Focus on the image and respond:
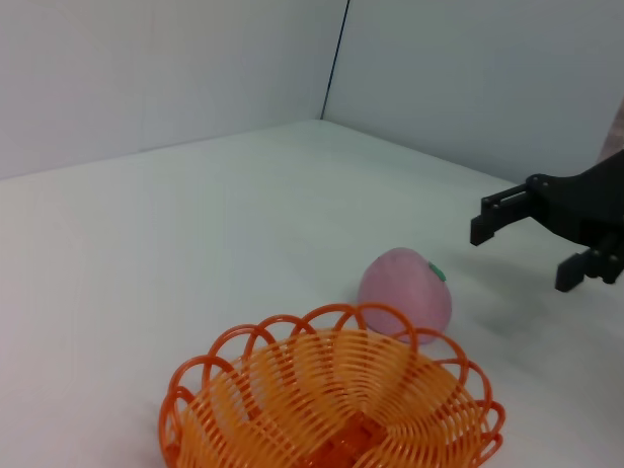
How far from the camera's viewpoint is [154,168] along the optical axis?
1.921 ft

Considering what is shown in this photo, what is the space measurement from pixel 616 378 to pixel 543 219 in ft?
0.377

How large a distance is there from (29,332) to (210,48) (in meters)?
0.409

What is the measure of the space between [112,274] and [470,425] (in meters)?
0.236

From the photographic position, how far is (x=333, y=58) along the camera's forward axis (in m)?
0.895

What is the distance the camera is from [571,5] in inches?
29.69

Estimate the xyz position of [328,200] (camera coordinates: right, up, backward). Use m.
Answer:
(0.017, 0.034, -0.610)

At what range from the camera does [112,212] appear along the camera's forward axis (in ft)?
1.575

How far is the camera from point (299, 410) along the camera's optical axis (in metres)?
0.297

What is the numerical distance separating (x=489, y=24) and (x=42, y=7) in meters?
0.553

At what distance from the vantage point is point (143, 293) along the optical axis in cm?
38.3

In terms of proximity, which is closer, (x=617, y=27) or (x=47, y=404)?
(x=47, y=404)

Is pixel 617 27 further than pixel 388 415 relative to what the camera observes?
Yes

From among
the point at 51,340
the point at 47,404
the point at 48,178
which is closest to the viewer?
the point at 47,404

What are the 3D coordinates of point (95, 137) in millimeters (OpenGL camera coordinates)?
(-195, 87, -559)

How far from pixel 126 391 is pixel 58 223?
7.45 inches

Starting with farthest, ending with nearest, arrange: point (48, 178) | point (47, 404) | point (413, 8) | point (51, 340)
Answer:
point (413, 8) > point (48, 178) > point (51, 340) > point (47, 404)

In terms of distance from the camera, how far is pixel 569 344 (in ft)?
1.454

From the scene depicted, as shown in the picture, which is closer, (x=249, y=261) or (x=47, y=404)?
(x=47, y=404)

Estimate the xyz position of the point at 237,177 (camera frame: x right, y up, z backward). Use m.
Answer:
(-0.074, 0.056, -0.612)

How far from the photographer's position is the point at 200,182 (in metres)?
0.578

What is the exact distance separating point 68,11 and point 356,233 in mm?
294

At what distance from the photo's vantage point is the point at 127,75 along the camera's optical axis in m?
0.564
